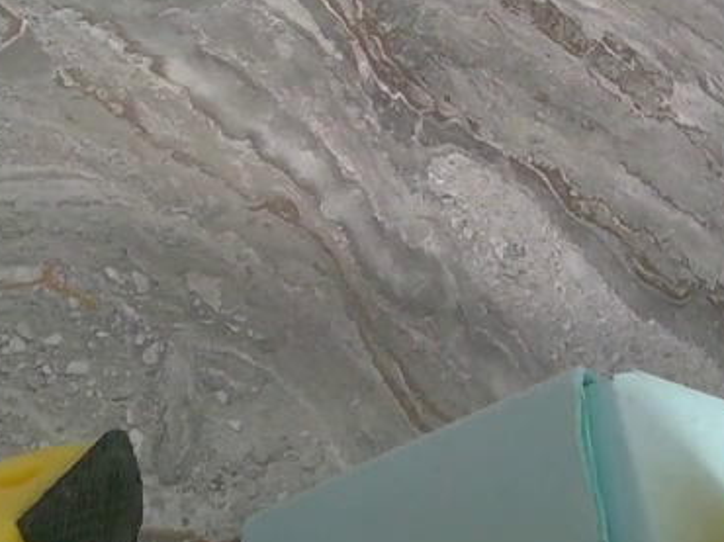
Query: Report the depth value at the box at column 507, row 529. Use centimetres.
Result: About 10.2 centimetres.
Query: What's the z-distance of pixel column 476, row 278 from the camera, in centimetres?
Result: About 24.0 centimetres.
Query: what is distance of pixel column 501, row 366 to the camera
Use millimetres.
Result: About 231 millimetres.
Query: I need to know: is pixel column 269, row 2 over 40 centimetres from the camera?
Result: No.
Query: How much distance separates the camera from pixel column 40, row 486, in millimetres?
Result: About 81 millimetres.
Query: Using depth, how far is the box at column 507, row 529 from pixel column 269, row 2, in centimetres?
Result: About 18.7 centimetres.
